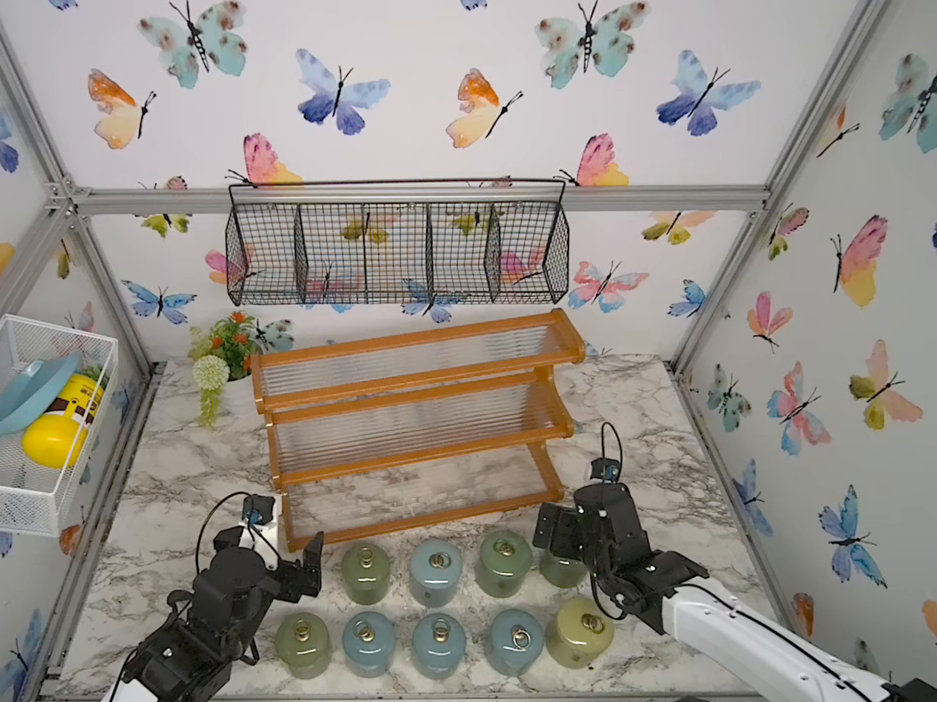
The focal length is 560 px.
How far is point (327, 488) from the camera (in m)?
1.038
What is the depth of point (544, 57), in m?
0.812
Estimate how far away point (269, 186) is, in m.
0.958
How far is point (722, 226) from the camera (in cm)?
101.3
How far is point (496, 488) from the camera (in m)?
1.039
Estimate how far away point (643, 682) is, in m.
0.827
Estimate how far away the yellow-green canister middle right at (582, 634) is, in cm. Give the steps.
Real size ~ 7.7 cm
Edges: (556, 625), (609, 644)
Size in pixels = sqrt((609 - 556)**2 + (644 - 625)**2) = 56 px
Distance = focal length * real size / size in pixels = 560 * 7.7 / 56 = 77.0 cm
